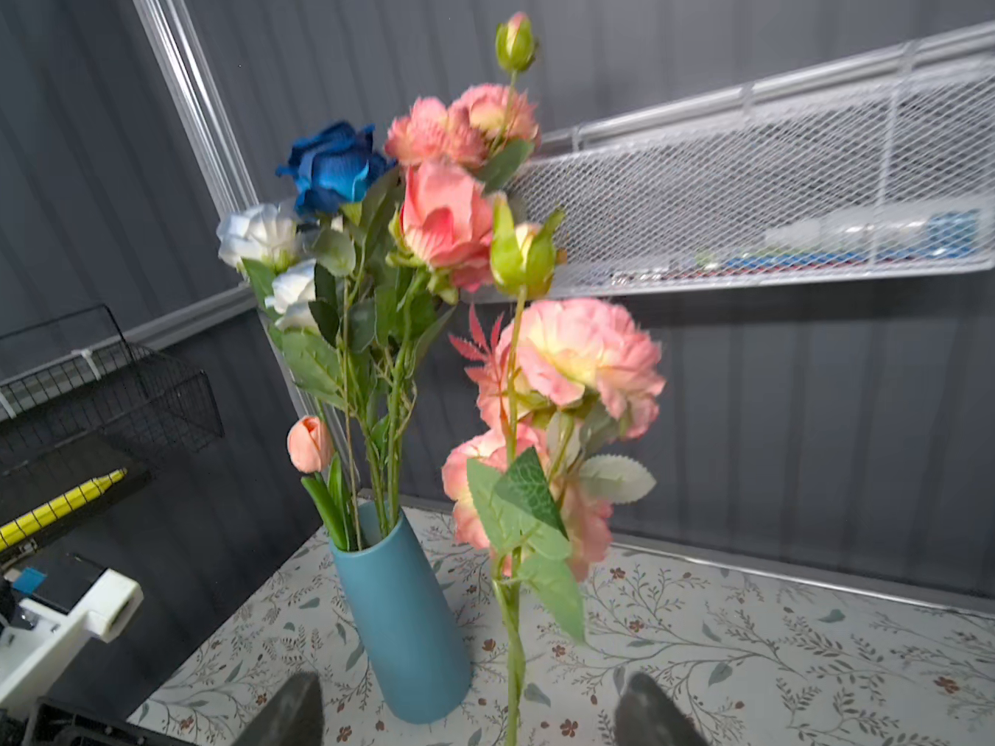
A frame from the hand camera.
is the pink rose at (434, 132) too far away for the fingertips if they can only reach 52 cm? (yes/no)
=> No
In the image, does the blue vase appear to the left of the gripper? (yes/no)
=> Yes
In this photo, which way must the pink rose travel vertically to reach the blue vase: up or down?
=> Down
